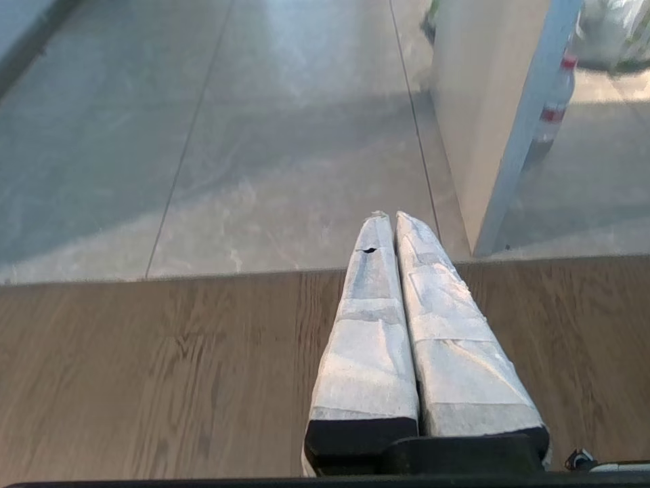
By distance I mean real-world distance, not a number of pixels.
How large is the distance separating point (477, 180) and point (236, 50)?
1.03m

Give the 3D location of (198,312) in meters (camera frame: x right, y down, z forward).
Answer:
(-0.243, 0.133, 0.859)

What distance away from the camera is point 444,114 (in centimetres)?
110.7

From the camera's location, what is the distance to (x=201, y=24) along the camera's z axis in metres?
1.64

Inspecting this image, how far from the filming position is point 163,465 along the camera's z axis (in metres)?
0.69

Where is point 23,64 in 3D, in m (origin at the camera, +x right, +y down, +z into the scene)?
(-0.966, -0.577, 1.479)

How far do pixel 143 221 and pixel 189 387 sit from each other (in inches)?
16.86

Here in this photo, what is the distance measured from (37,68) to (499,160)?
151.8 centimetres

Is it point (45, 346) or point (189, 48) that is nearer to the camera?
point (45, 346)

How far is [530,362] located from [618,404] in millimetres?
149

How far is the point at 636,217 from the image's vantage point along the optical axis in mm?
930

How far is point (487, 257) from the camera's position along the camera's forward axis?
0.89m

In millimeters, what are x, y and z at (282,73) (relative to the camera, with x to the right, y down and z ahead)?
(-134, -531, 1392)

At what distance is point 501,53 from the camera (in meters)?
0.68

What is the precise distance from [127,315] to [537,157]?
998mm

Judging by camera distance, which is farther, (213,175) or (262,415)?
(213,175)

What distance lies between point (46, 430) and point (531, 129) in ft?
2.99

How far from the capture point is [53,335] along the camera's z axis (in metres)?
0.85

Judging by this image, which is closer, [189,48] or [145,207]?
[145,207]

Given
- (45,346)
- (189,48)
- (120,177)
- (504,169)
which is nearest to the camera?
(504,169)

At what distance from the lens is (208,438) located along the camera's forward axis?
2.342 ft

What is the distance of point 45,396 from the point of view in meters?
0.78

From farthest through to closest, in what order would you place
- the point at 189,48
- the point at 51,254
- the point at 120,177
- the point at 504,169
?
the point at 189,48, the point at 120,177, the point at 51,254, the point at 504,169
